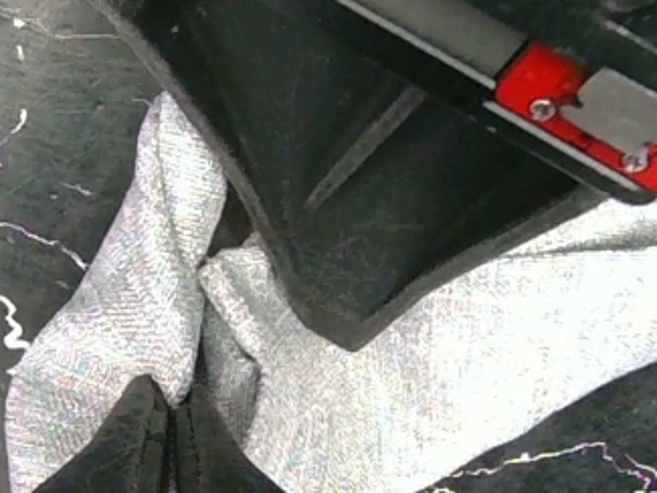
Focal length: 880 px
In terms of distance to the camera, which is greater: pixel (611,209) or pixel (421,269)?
Pixel (611,209)
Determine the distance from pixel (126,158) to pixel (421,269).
2.6 inches
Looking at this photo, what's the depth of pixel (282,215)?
5.6 inches
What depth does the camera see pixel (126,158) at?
6.8 inches
